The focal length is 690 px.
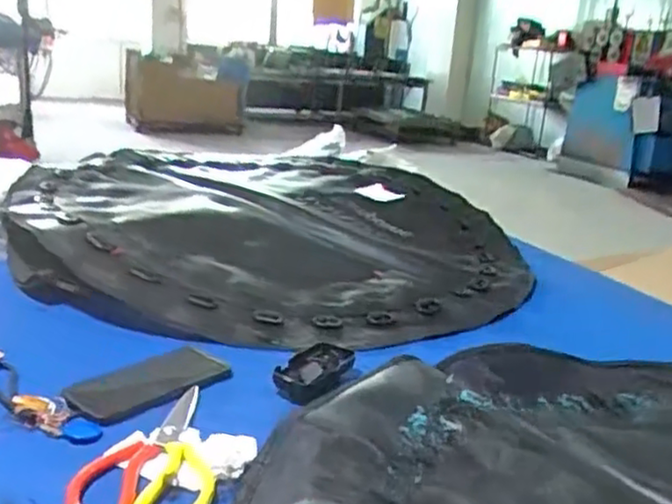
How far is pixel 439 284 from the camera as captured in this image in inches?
41.58

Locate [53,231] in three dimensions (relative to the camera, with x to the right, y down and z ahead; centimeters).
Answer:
(-38.6, -2.8, 93.4)

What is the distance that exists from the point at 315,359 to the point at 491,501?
28.1 centimetres

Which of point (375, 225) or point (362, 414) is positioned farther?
point (375, 225)

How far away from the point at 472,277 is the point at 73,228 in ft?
2.02

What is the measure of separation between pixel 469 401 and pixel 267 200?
73.0 centimetres

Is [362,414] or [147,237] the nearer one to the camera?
[362,414]

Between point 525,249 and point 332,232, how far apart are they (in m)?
0.44

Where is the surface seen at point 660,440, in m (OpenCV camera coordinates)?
(0.332, 0.193, 0.703)

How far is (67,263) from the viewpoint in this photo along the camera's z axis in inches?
34.11

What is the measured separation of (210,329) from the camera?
858 mm

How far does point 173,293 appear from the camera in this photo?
91.2 centimetres

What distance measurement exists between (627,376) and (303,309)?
1.358 ft

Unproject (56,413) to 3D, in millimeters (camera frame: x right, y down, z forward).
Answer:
(-259, 150, 635)

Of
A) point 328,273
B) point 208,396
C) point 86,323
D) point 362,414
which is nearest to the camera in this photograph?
point 362,414

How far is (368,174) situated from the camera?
63.53 inches

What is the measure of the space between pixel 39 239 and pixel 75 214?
123mm

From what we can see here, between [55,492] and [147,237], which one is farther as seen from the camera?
[147,237]

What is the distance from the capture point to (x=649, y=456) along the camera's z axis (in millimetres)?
680

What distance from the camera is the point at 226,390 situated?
74.3 cm

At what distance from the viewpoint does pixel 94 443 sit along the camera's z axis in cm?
60.8

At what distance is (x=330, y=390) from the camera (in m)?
0.70

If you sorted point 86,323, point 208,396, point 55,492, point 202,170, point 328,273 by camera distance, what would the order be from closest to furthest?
point 55,492 → point 208,396 → point 86,323 → point 328,273 → point 202,170
